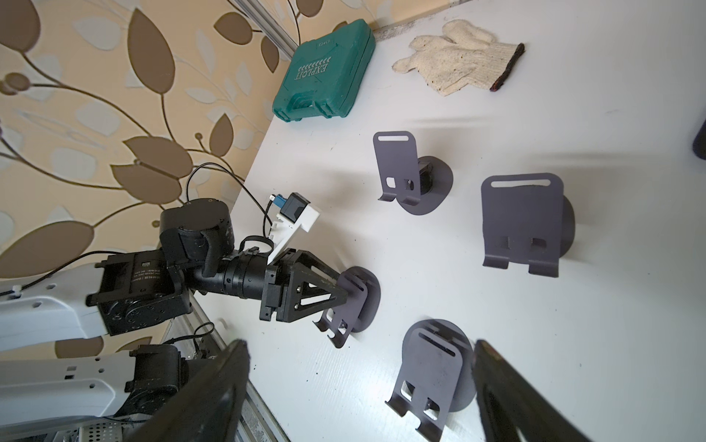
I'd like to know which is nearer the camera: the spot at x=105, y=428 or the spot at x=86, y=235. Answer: The spot at x=105, y=428
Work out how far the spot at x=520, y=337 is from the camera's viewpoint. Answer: About 23.9 centimetres
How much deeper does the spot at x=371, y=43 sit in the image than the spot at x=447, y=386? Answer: About 27.8 centimetres
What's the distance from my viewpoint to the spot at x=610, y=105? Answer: About 25.5 centimetres
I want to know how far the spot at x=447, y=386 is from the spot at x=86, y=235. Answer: About 75.8 centimetres
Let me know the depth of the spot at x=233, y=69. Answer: About 68.0 centimetres
